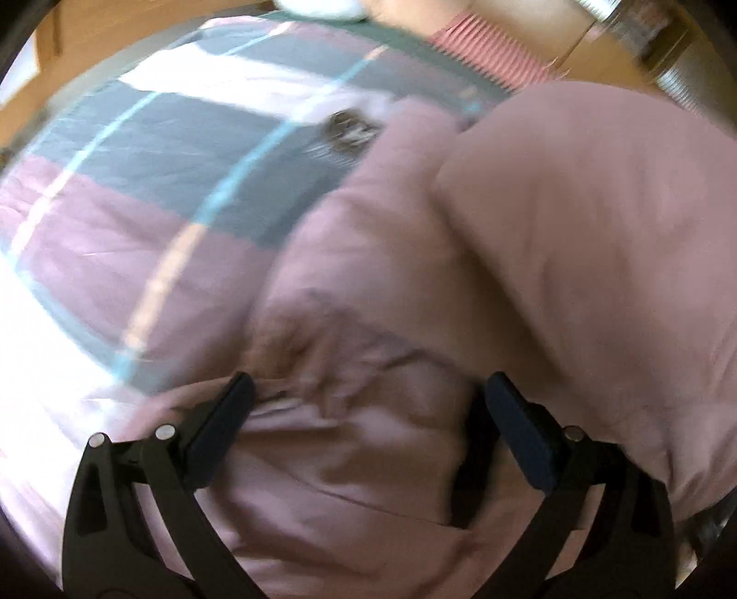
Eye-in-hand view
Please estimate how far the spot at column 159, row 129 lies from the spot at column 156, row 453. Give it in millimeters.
308
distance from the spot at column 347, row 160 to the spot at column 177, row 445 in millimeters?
258
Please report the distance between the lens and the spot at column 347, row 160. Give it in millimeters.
250
